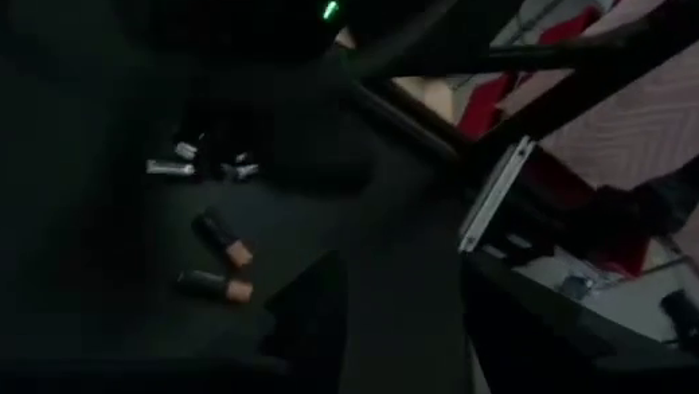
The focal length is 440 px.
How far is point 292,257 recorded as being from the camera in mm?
360

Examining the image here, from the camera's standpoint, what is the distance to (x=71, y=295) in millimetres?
258

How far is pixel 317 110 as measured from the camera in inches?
18.40

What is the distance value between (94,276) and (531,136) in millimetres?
451

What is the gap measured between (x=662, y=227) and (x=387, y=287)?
0.41m

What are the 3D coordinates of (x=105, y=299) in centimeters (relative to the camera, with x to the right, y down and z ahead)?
(-14.7, 6.2, 26.7)

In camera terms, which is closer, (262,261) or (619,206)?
(262,261)

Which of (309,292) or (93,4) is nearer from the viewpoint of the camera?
(309,292)

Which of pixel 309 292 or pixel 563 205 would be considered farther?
pixel 563 205

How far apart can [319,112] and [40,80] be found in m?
0.24

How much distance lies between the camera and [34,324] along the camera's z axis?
241mm

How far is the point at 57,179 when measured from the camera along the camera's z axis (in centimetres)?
28.3

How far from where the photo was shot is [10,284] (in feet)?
0.80

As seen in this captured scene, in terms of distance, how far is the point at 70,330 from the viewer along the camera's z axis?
249mm

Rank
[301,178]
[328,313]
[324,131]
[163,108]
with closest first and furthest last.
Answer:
[328,313] < [163,108] < [301,178] < [324,131]

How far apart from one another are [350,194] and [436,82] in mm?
315

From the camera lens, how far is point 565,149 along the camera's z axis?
1.46 m

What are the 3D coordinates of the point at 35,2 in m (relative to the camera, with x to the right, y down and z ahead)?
(-0.237, -0.147, 0.332)

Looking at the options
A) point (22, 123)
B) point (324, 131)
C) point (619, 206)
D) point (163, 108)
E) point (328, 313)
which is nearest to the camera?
point (328, 313)

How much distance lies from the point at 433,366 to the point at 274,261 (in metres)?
0.17

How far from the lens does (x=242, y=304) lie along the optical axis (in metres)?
0.32

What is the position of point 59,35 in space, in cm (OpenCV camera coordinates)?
(-21.8, -12.2, 33.1)

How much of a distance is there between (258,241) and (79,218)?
12.3 cm
